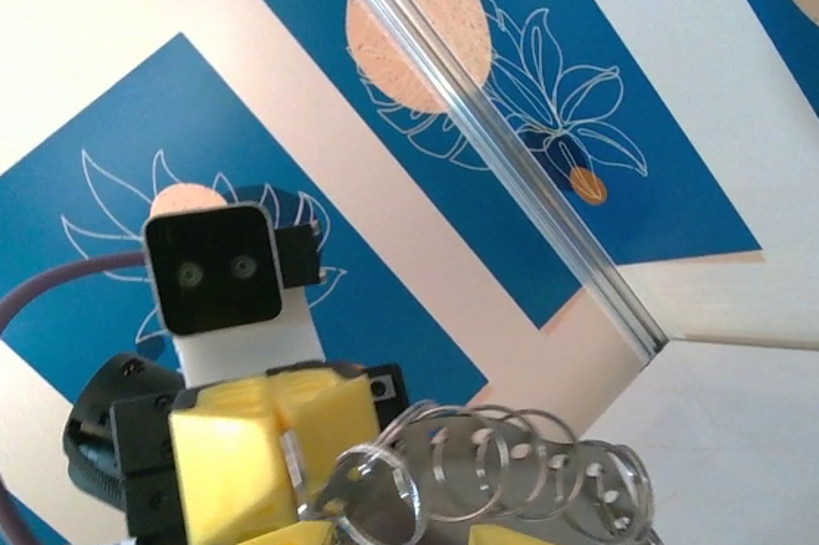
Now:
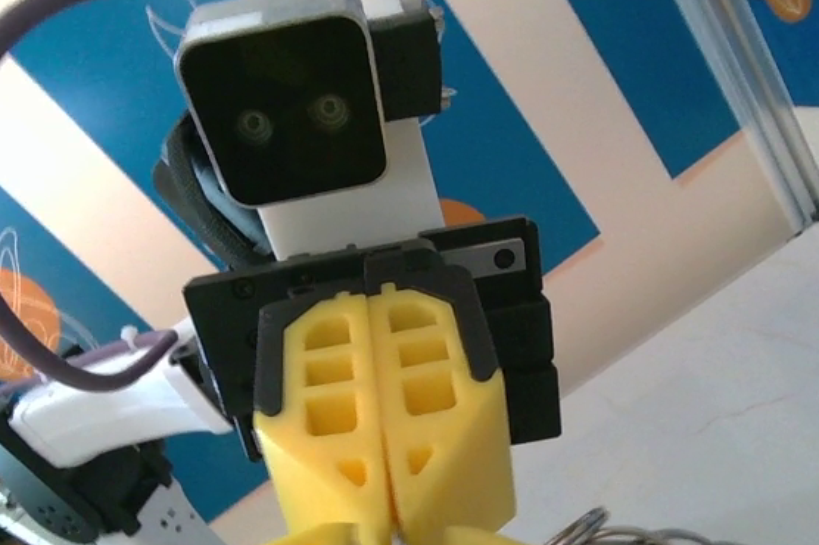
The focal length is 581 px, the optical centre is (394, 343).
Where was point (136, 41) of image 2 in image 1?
[50, 245]
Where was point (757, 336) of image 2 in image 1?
[639, 449]
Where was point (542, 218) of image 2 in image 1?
[437, 373]
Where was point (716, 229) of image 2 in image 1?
[583, 368]
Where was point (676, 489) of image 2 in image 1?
out of view
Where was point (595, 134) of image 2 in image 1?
[469, 299]
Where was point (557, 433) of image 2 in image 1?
moved
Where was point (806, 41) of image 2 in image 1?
[611, 218]
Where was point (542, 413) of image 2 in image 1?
moved
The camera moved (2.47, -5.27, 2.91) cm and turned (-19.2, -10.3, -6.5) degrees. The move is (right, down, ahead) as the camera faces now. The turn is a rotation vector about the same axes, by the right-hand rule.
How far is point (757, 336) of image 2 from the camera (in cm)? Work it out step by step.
In image 1: (639, 449)
Lens distortion: small
Corrected for the turn = (639, 449) rotated by (19.2, 10.3, 6.5) degrees = (766, 289)
Disparity in y = 289 - 336 = -47 px
Pixels from centre = 289 - 343 = -54 px
Depth = (focal length * move down - pixels from centre * move ahead) / disparity = (581 * (-5.27) - (-54) * 2.91) / (-47) = (-3061.87 - (-157.14)) / (-47) = -2904.73 / (-47) = 61.8 cm
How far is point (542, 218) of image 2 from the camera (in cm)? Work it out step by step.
In image 1: (437, 373)
Lens distortion: small
Corrected for the turn = (437, 373) rotated by (19.2, 10.3, 6.5) degrees = (557, 183)
Disparity in y = 183 - 218 = -35 px
Pixels from centre = 183 - 343 = -160 px
Depth = (focal length * move down - pixels from centre * move ahead) / disparity = (581 * (-5.27) - (-160) * 2.91) / (-35) = (-3061.87 - (-465.6)) / (-35) = -2596.27 / (-35) = 74.2 cm
